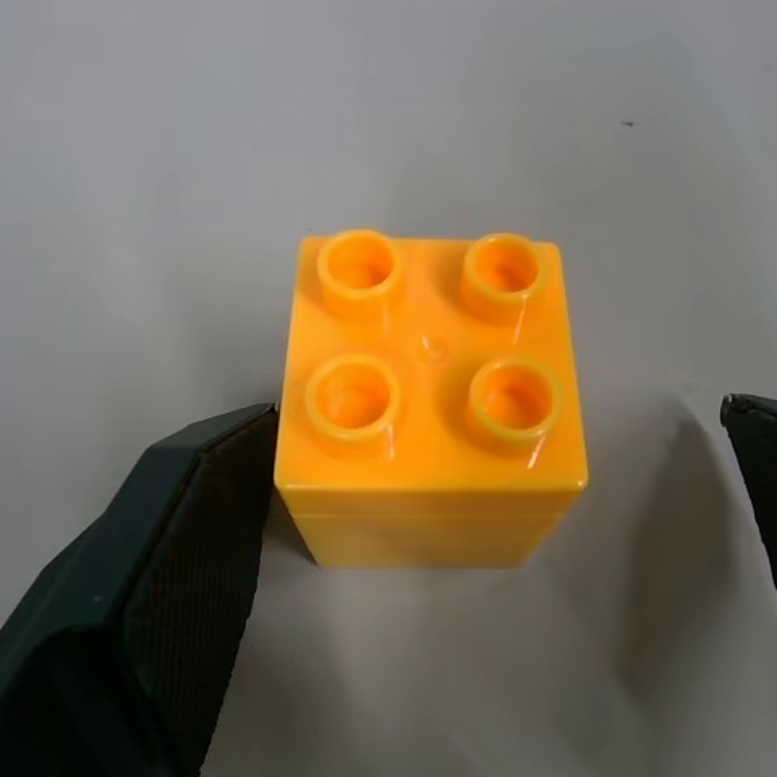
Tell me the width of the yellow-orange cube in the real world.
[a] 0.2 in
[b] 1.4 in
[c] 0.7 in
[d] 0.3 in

b

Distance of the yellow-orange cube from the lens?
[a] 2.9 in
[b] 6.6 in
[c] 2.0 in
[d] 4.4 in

a

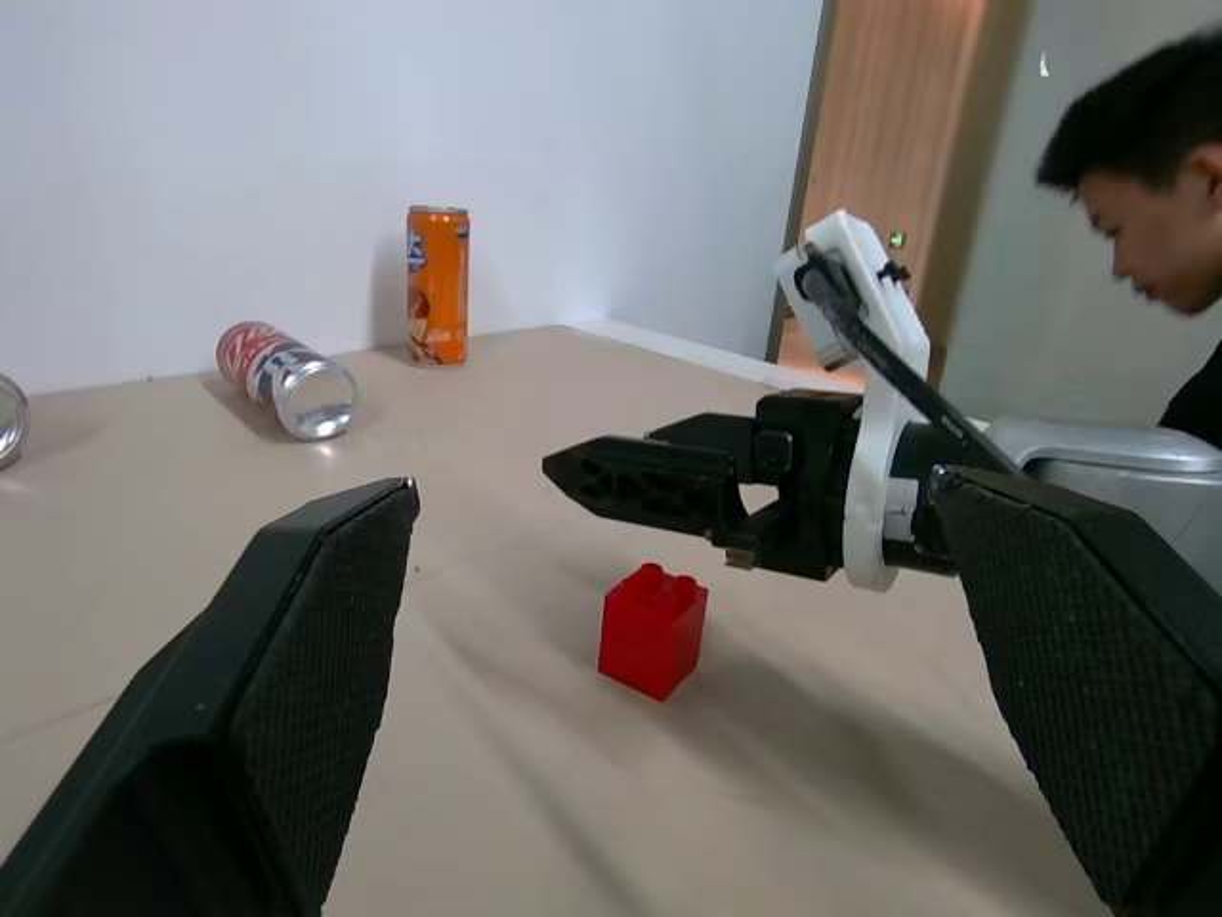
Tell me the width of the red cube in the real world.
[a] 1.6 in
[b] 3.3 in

a

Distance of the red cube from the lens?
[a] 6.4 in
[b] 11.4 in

b

